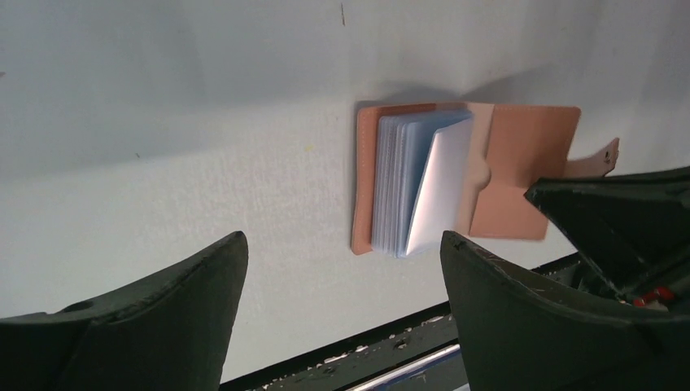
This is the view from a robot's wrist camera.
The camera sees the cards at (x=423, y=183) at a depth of 221 mm.
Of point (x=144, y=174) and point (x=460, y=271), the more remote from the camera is point (x=144, y=174).
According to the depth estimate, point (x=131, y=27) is 151 mm from the camera.
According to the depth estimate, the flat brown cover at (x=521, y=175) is 252 mm from the camera.
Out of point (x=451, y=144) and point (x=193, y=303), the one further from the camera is point (x=451, y=144).
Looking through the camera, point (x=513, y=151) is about 246 mm away.
